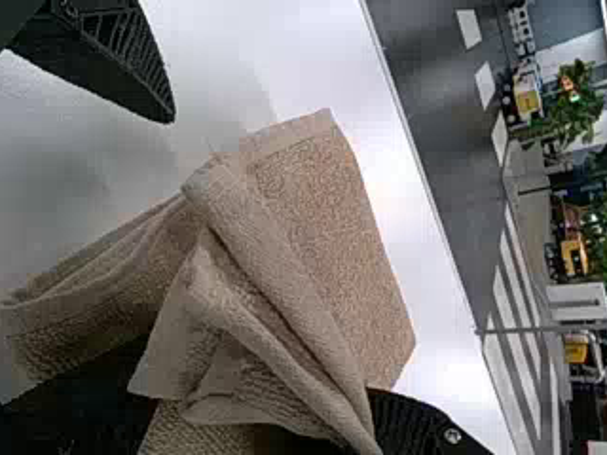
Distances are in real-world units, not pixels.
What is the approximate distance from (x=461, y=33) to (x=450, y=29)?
0.74 metres

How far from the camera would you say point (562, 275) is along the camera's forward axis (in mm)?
7500

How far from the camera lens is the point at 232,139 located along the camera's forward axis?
25.8 cm

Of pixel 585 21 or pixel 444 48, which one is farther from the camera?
pixel 585 21

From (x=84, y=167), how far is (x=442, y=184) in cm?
353.2

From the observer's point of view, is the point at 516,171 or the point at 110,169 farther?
the point at 516,171

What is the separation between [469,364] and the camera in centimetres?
54.8

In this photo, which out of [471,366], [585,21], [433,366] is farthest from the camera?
[585,21]

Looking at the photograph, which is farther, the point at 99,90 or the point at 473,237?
the point at 473,237

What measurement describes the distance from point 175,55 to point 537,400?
6.07 m

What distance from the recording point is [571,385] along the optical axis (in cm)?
739.6

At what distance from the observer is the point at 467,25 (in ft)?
19.68

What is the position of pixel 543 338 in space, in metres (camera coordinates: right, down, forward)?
(3.784, 1.756, 6.159)

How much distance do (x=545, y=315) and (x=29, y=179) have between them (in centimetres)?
760.4

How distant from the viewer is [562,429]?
6.04m

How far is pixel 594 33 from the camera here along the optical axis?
960.2 cm

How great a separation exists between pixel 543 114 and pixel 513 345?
5.34 meters

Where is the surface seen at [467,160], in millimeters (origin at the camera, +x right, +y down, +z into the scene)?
(1796, -737, 4353)

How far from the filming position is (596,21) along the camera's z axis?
31.381 ft

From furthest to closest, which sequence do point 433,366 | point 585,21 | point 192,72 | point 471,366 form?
point 585,21, point 471,366, point 433,366, point 192,72

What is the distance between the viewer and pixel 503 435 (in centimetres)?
61.8

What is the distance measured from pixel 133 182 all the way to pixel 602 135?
39.657ft

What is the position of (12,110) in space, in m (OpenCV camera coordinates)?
(-0.115, -0.046, 0.171)
